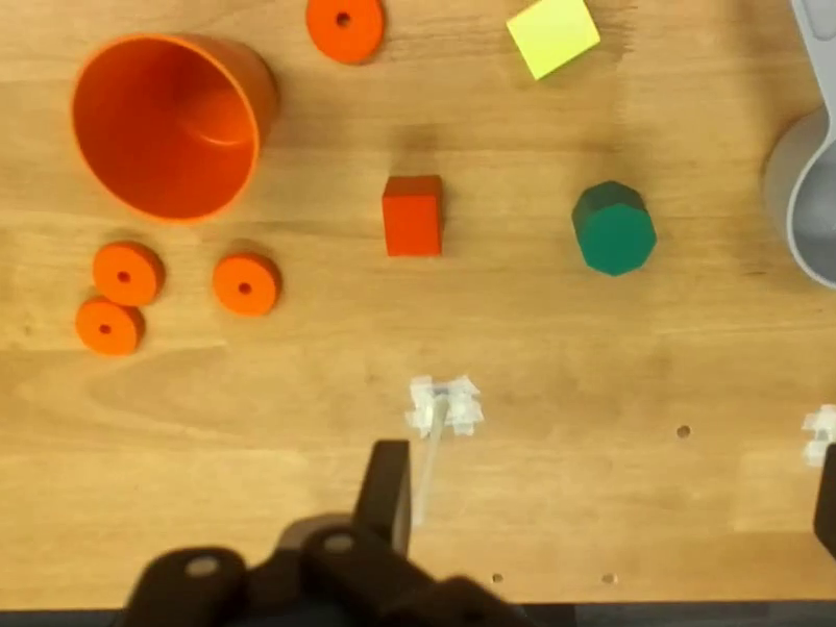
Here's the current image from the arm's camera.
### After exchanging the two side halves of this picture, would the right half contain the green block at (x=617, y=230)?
no

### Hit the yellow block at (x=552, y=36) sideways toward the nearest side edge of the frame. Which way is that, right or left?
right

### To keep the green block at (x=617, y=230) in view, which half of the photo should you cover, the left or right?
left

